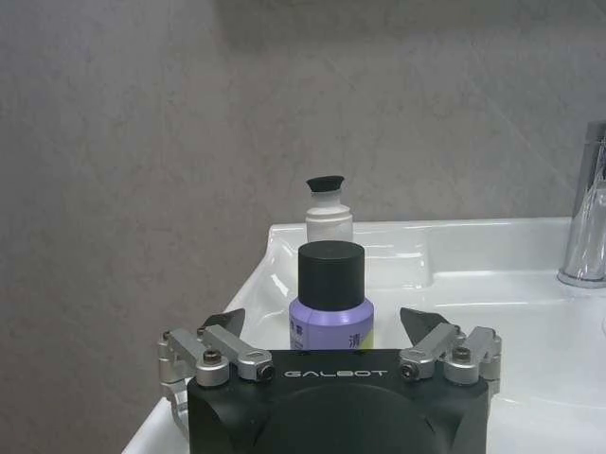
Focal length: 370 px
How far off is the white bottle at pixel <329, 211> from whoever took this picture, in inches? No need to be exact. 12
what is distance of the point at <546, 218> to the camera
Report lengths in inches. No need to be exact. 19
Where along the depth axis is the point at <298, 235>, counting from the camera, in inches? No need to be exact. 20
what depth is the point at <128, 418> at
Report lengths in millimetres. 628
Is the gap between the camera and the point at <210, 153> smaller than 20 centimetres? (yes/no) No
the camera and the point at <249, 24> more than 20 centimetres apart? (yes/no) Yes
